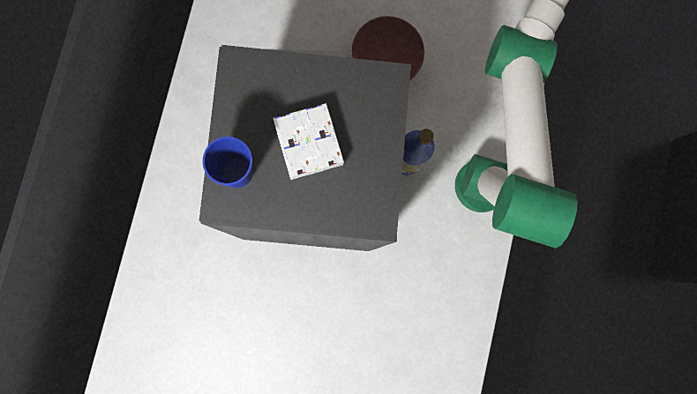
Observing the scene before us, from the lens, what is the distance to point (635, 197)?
250.9 cm

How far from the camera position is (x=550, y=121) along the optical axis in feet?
8.297

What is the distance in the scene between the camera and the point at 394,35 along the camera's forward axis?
5.291ft

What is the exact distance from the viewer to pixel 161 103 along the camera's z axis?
185.0cm

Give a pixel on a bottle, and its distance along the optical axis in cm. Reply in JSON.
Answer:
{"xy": [417, 150], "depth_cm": 136.3}

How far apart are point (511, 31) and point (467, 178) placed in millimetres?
384

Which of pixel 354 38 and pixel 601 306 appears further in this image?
pixel 601 306

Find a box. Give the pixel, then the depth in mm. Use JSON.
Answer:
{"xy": [308, 141], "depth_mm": 979}

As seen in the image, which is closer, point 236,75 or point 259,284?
point 236,75

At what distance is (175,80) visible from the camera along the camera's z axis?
1.590m

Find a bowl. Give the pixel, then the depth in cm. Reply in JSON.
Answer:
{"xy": [390, 42], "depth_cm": 162.2}

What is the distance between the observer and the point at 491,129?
1615mm

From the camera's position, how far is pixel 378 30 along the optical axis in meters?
1.602

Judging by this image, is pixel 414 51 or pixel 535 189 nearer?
pixel 535 189

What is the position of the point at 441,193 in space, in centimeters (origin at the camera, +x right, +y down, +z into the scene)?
(23.7, -0.9, 158.9)

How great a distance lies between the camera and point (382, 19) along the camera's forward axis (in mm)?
1578

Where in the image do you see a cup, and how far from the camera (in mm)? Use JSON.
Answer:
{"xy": [228, 162], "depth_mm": 999}

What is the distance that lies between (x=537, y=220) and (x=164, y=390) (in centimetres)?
98.3

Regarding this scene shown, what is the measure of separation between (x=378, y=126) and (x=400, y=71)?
100mm

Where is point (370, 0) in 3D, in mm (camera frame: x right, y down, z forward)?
(59, -516, 1639)

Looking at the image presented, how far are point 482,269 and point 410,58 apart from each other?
0.568 meters
